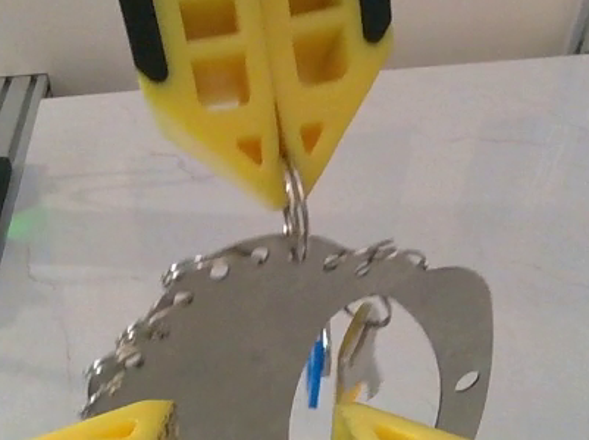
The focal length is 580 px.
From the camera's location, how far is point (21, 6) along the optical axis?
0.619 m

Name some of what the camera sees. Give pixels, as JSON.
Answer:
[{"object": "keyring", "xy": [221, 355]}]

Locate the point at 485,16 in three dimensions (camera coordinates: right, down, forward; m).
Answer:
(0.248, -0.265, 0.773)

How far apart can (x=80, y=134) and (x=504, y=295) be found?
40.7 centimetres

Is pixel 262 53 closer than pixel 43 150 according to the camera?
Yes

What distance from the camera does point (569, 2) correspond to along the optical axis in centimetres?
79.2

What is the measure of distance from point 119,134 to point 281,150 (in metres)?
0.476

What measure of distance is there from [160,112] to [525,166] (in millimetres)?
482

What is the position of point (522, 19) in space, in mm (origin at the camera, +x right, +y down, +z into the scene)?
(300, -266, 789)

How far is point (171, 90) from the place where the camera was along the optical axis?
0.108 meters

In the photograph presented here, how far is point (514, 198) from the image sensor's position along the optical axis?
1.601 feet

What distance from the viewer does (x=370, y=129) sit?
0.578 metres

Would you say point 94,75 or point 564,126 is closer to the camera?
point 564,126

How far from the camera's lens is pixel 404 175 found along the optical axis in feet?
1.682

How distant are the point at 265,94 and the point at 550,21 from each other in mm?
810

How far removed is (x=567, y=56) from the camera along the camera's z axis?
0.756 m

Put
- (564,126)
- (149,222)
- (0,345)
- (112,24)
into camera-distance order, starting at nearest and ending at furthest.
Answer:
(0,345), (149,222), (564,126), (112,24)

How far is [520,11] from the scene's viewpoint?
0.781 metres
